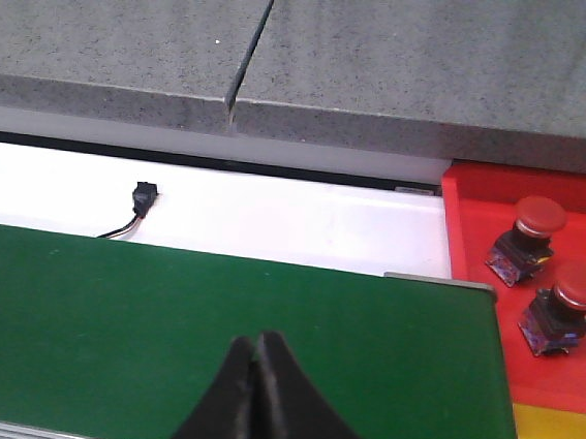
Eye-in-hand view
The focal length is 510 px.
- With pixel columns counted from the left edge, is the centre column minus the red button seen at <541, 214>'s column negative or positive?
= negative
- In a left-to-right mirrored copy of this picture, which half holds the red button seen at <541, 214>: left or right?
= left
